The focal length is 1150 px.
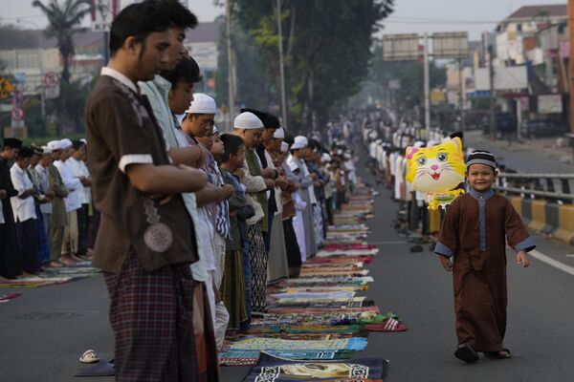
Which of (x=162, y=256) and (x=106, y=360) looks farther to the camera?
(x=106, y=360)

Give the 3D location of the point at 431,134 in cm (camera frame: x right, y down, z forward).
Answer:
(611, -240, 4834)

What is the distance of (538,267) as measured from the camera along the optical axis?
47.2 feet

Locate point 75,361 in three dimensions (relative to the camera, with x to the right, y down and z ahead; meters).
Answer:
(-1.59, 1.28, 8.59)

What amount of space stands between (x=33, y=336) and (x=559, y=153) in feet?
187

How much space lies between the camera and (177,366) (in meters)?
4.62

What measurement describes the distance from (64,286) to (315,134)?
57732 millimetres

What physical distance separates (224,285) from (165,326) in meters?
5.06

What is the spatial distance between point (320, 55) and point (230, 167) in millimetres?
48276

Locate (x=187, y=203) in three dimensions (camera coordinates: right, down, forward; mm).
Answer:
(-403, 52, 4621)

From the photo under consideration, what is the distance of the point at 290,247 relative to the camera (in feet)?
48.0

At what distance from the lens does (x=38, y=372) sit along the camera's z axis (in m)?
8.18

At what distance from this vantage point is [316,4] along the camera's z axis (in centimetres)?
5347

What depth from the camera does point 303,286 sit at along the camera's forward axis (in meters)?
13.6

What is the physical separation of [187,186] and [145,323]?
0.57 metres

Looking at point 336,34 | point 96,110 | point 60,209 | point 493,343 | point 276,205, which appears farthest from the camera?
point 336,34

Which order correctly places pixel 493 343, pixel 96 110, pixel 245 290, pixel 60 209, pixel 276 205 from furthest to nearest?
pixel 60 209
pixel 276 205
pixel 245 290
pixel 493 343
pixel 96 110

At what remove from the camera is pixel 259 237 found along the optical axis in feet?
35.4

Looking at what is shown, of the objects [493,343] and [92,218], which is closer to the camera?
[493,343]

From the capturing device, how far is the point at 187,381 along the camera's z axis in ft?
15.3

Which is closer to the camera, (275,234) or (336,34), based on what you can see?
(275,234)

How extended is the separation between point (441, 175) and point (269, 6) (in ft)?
151

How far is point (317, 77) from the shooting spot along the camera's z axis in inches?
2381
